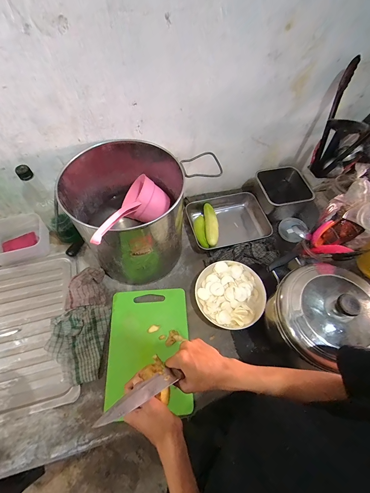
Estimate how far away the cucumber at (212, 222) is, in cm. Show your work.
Endpoints: (208, 203), (212, 246)
Real size ≈ 14.2 cm
Apparent size = √((212 − 208)² + (246 − 203)²) = 43 px
Focal length ≈ 230 px
Depth = focal length × real size ÷ apparent size = 230 × 14.2 ÷ 43 = 76.0 cm
